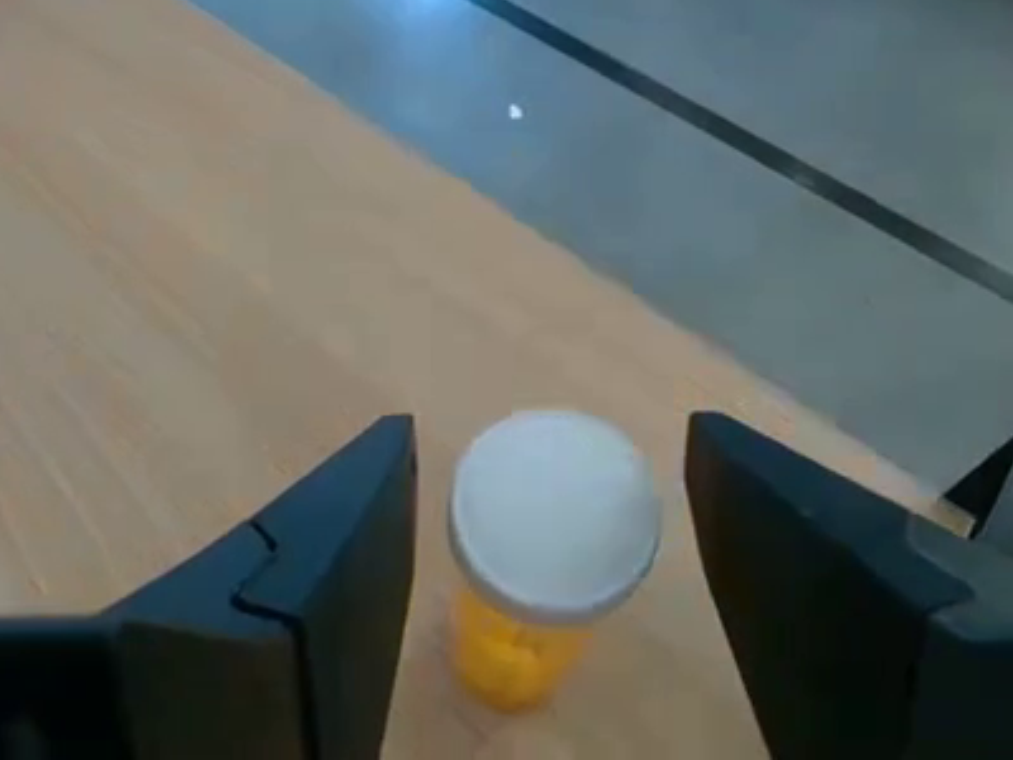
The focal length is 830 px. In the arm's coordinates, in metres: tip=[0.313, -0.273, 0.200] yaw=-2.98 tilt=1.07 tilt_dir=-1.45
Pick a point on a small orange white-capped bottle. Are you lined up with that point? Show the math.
Small orange white-capped bottle: pixel (540, 553)
Spot straight below the gripper: (569, 446)
Offset right in the picture ≈ -0.005 m
Offset up in the picture ≈ -0.019 m
Picture right, in the arm's axes = (cos(yaw), sin(yaw)) = (cos(-2.98), sin(-2.98)) = (-0.987, -0.161)
Picture up, in the arm's axes = (-sin(yaw), cos(yaw)) = (0.161, -0.987)
Move = offset right × picture right + offset up × picture up = -0.005 × (-0.987, -0.161) + (-0.019) × (0.161, -0.987) = (0.002, 0.020) m
Goal = tip + move = (0.313, -0.273) + (0.002, 0.020) = (0.315, -0.253) m
Length of the move = √(0.002² + 0.020²) = 0.02010 m
Lined up (within 0.02 m)? 0.02010 ≥ 0.02, so no
